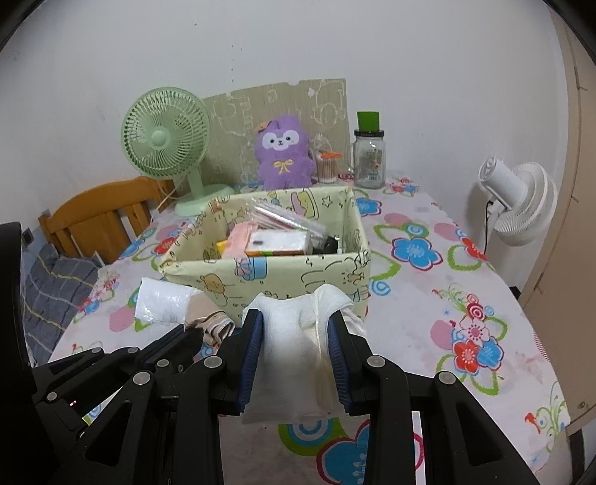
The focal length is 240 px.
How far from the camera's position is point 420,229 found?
37.9cm

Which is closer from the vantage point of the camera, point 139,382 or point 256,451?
point 139,382

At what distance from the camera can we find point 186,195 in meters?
0.624

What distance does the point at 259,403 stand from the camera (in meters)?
0.103

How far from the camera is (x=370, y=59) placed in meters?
0.487

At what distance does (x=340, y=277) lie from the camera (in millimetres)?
186

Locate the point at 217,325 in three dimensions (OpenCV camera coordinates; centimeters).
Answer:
(-5.5, 5.5, 14.7)

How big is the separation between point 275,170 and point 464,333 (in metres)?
0.493

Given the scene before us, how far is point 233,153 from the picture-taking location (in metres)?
0.649

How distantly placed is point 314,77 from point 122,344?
2.313 feet

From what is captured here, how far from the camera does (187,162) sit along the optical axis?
1.526ft

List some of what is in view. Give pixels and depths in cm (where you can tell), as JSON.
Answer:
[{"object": "green lid", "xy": [368, 122], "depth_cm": 47.3}, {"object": "bag", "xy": [162, 307], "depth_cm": 15.6}, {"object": "pale yellow cartoon-print fabric bin", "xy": [296, 272], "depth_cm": 18.2}, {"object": "white soft cloth pack", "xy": [292, 351], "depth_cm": 10.5}, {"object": "white fan", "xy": [516, 200]}]

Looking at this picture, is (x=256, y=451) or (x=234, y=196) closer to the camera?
(x=256, y=451)

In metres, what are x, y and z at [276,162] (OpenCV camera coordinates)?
(-0.049, -0.188, 0.539)

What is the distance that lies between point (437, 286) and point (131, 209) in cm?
91.2

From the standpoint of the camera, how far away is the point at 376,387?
65mm

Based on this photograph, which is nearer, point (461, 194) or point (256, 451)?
point (256, 451)

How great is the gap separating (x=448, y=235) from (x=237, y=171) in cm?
58.2
